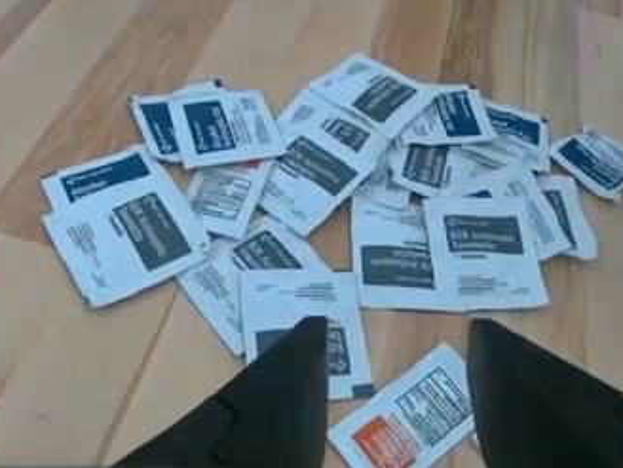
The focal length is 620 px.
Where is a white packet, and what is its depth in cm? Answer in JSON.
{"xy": [397, 434], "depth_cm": 23.5}
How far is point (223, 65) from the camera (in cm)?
33.7
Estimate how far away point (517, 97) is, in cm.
36.4
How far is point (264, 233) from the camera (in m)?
0.28
